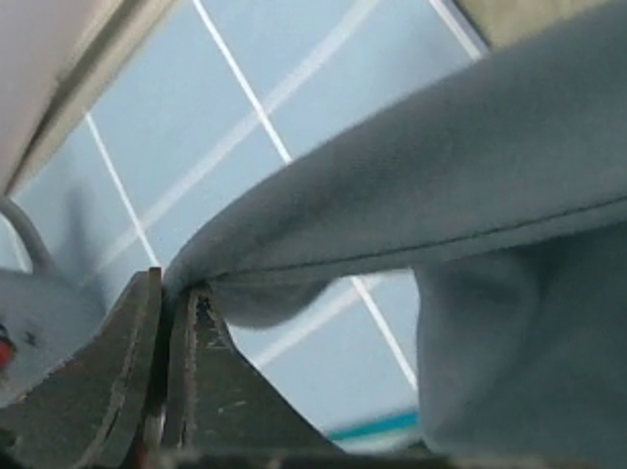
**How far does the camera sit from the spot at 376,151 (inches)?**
6.6

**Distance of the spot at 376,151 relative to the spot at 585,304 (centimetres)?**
9.6

